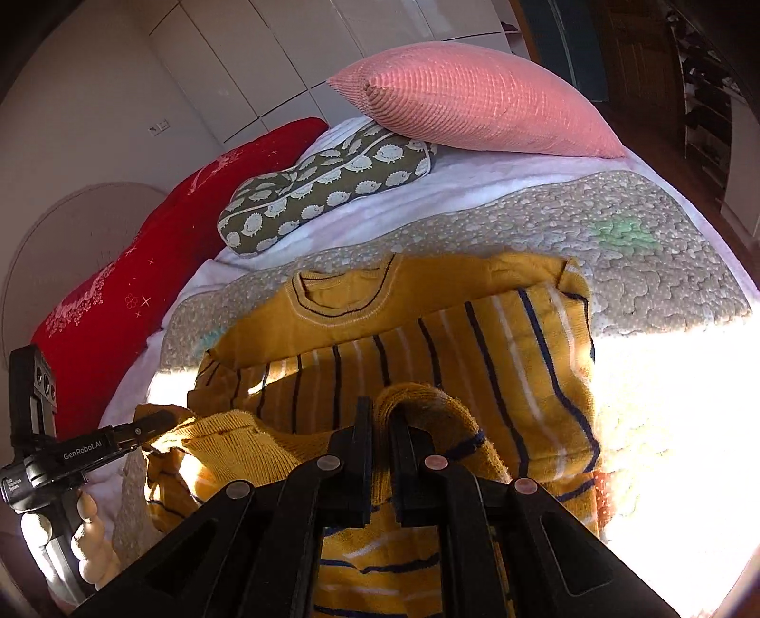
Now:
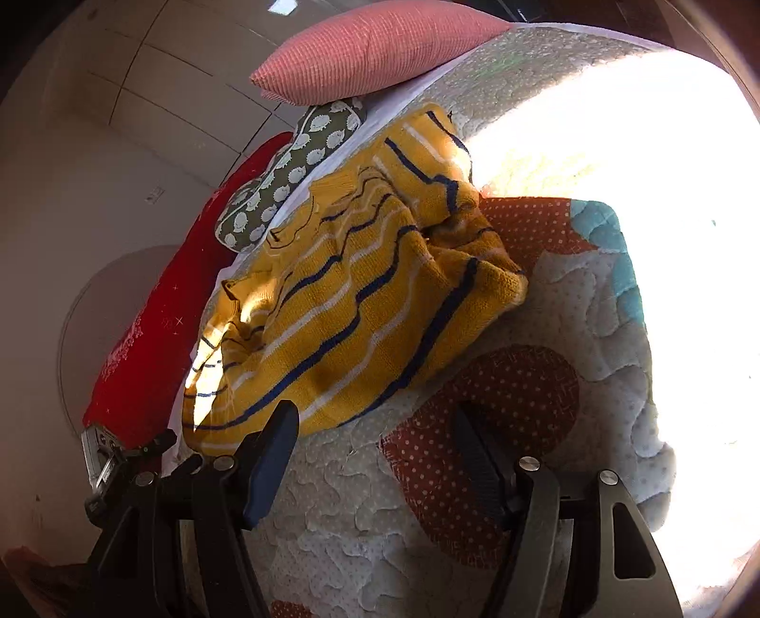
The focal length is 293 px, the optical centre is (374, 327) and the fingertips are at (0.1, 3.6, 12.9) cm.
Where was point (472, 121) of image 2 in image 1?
[603, 317]
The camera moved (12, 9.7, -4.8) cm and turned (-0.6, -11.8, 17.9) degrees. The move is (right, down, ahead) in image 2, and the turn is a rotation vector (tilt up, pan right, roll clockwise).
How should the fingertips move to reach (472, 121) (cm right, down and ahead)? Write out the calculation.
Same point in image 1: (603, 317)
Lens distortion: too large to triangulate
Depth: about 18.1 cm
Right of the camera: about 7.8 cm
Down from the camera: about -16.4 cm
Offset = (right, down, depth) - fingertips = (7.8, -16.4, 18.1) - (0.1, 3.6, 12.9) = (7.7, -20.0, 5.2) cm
Between the fingers? no
